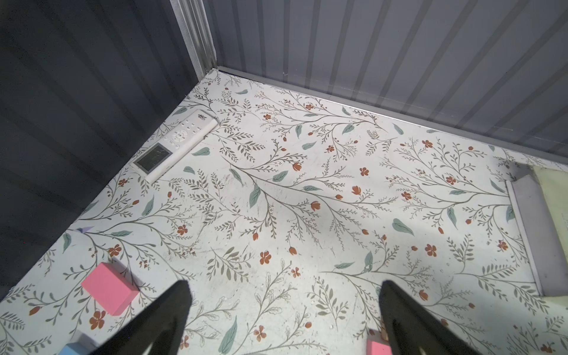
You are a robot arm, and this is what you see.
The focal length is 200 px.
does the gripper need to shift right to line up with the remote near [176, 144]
No.
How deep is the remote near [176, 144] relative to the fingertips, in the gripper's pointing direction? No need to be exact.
0.27 meters in the pointing direction.
